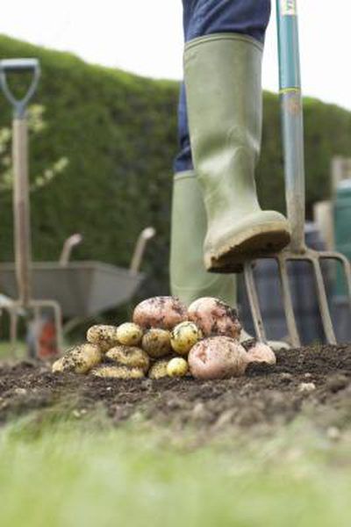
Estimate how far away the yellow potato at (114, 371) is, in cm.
219.9
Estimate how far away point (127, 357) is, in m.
2.23
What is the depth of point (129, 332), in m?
2.24
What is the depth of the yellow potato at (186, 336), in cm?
217.0
